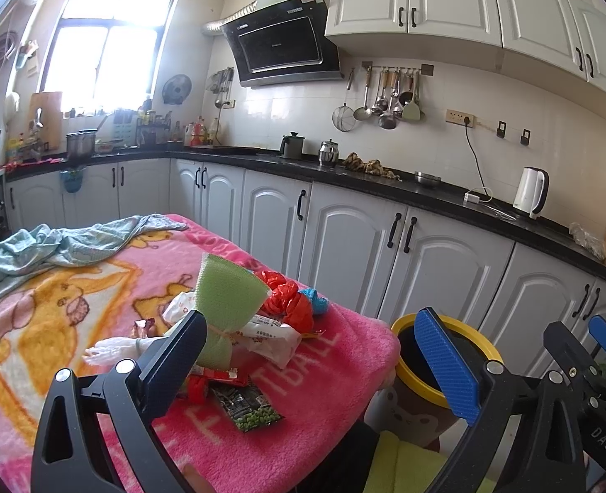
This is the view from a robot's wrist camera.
Input: Which of these two is further from the camera: the pink blanket located at (266, 450), the red crinkled bag located at (289, 298)?
Output: red crinkled bag
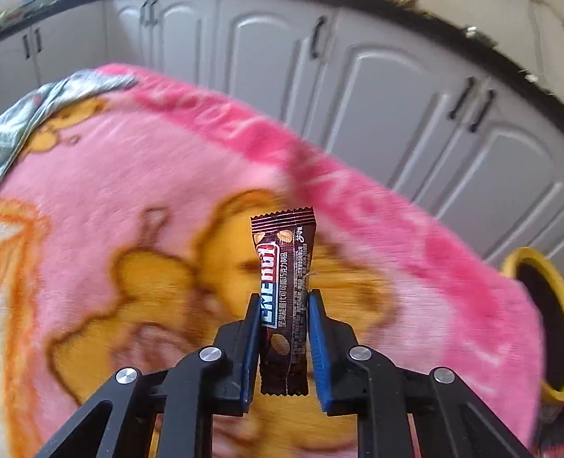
Input: Which of these two is further from the camera: the pink blanket located at (102, 203), the brown chocolate-bar wrapper located at (284, 266)?
Output: pink blanket
